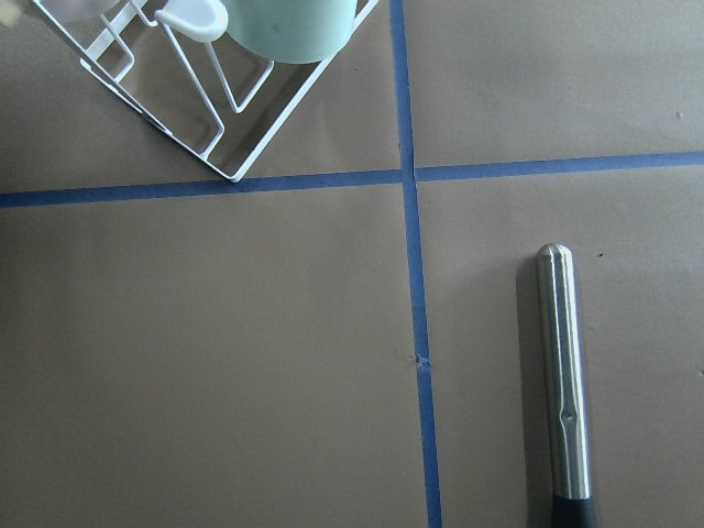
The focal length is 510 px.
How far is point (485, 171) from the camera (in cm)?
37.0
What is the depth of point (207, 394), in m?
0.355
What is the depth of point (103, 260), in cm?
35.3
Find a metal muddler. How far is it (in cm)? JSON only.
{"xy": [573, 505], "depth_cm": 34.4}
